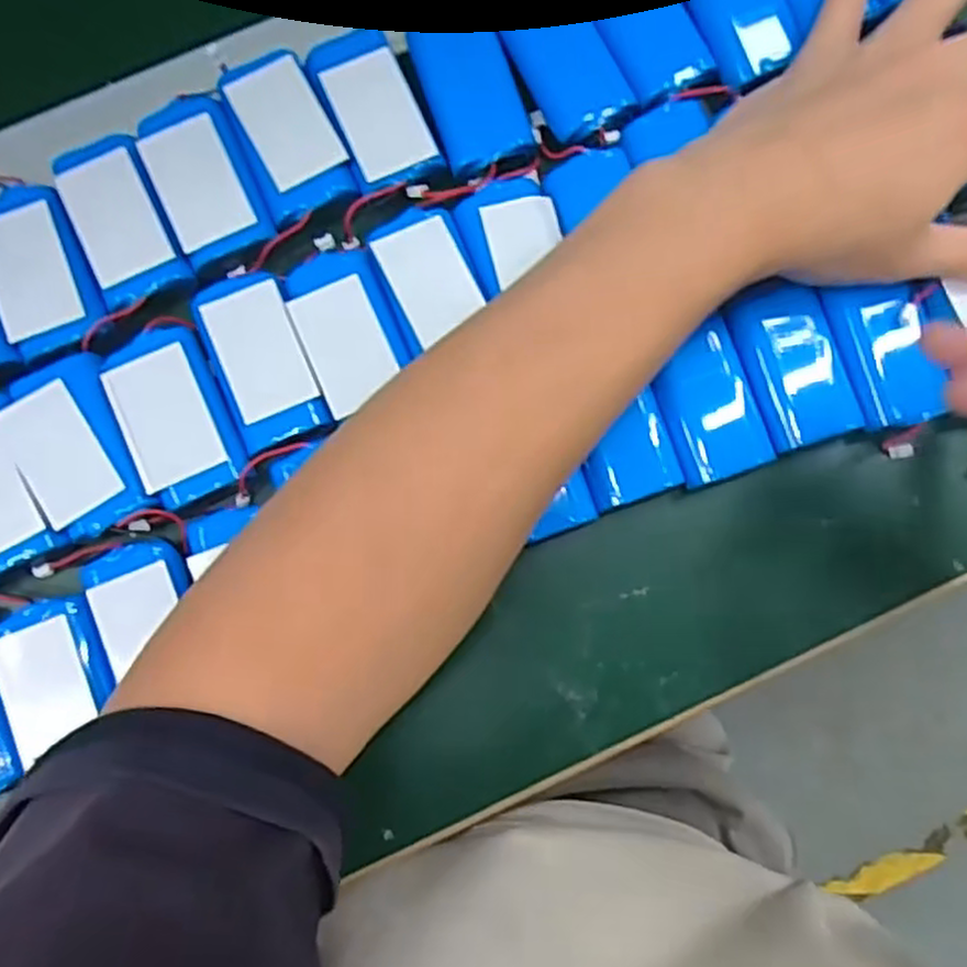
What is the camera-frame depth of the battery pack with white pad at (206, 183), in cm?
31.1
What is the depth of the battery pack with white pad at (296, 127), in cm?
31.2
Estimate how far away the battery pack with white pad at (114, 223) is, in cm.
30.9
